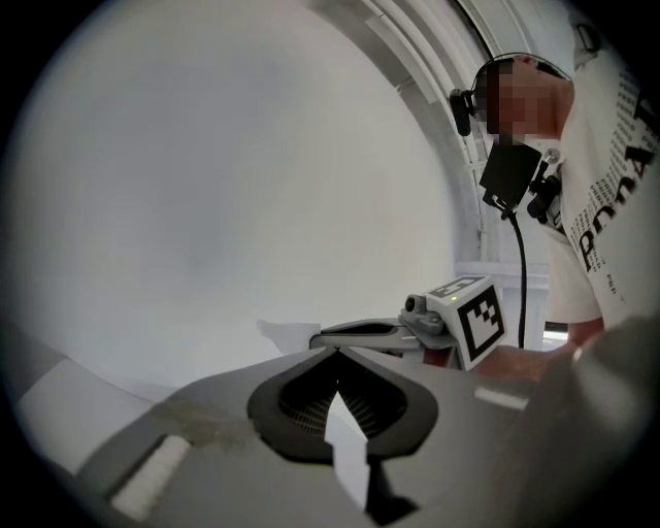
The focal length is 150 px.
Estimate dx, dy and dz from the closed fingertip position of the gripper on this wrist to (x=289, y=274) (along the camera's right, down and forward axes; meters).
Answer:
(-0.119, -0.029, 0.283)

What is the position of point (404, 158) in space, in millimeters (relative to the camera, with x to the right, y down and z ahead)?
(461, -684, 824)

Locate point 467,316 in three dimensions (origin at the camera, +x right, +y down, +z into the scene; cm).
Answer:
(12.7, 4.7, 11.5)

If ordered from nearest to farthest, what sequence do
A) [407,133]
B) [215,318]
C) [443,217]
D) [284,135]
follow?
[215,318] < [284,135] < [407,133] < [443,217]

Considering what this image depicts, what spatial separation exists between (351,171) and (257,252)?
44.1 cm

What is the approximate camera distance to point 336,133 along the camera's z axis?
47.9 centimetres

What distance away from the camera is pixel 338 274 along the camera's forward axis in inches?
19.54

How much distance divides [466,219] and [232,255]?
234.7 cm

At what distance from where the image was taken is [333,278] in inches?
19.09

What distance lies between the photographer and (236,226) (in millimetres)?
309

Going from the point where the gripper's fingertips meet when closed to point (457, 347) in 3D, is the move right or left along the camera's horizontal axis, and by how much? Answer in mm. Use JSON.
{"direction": "right", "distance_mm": 109}

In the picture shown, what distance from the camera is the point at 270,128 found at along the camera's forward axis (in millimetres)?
332

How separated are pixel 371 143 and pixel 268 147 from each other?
516 millimetres

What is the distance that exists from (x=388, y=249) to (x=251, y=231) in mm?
559

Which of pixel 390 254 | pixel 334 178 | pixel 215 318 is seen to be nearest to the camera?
pixel 215 318

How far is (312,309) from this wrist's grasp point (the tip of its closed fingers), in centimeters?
34.5

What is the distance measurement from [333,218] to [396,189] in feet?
1.595

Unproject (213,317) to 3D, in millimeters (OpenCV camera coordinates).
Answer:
(-256, 112, 282)

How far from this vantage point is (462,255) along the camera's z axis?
1602 millimetres

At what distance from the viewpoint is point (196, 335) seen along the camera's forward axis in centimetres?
25.5

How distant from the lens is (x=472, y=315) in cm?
11.5

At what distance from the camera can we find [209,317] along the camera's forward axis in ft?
0.905

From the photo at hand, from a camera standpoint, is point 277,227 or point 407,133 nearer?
point 277,227

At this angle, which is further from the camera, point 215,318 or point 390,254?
point 390,254

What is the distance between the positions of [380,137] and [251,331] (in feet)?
3.245

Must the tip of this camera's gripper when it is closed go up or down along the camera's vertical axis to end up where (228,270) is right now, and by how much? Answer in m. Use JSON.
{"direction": "up", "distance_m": 0.042}

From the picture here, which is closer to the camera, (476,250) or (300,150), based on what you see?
(300,150)
